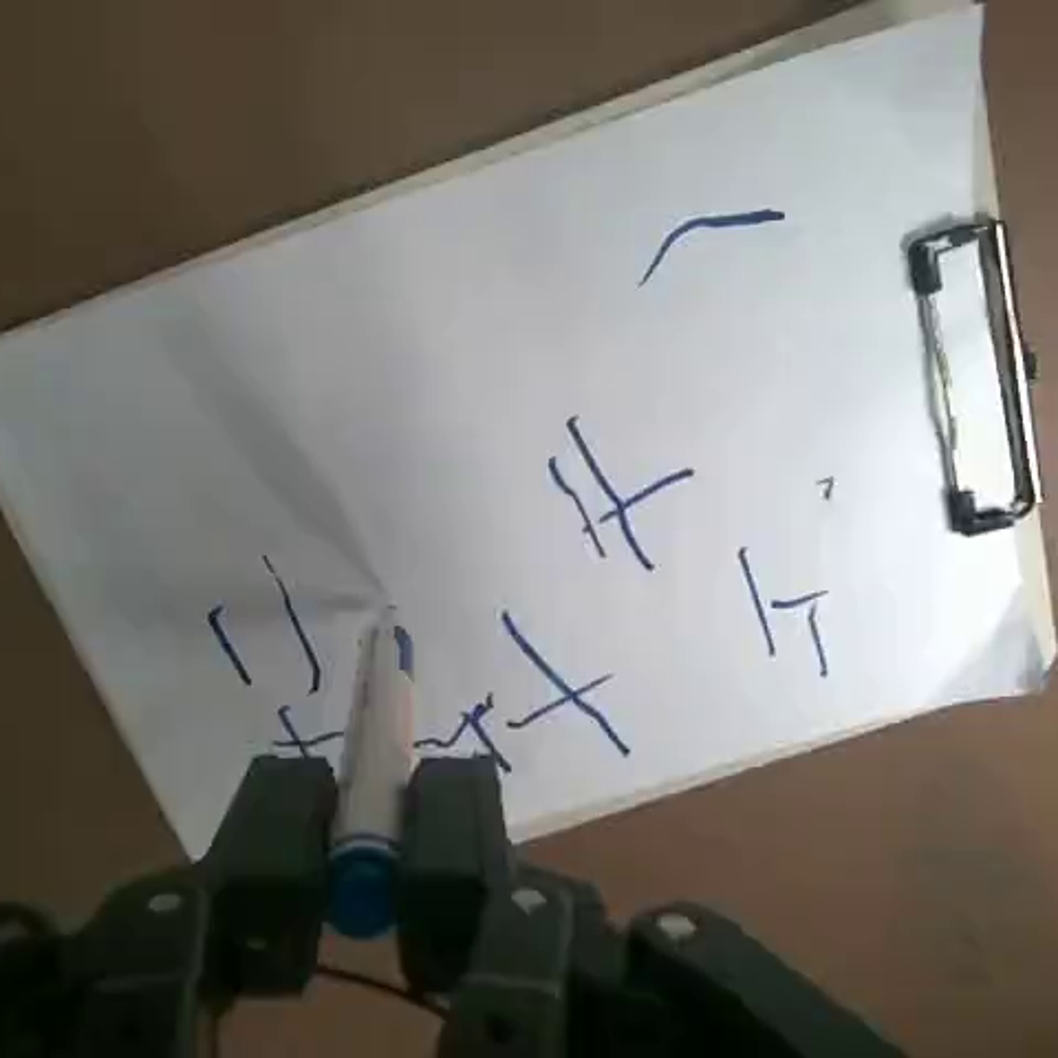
Measured end to end, the metal clip is approximately 9.7 cm.
The distance of the metal clip @ column 979, row 375 from the blue pen @ column 373, row 739 is about 22.1 cm.
The metal clip has a width of 3.2 cm.
In camera coordinates, the blue pen has a depth of 15.9 cm.
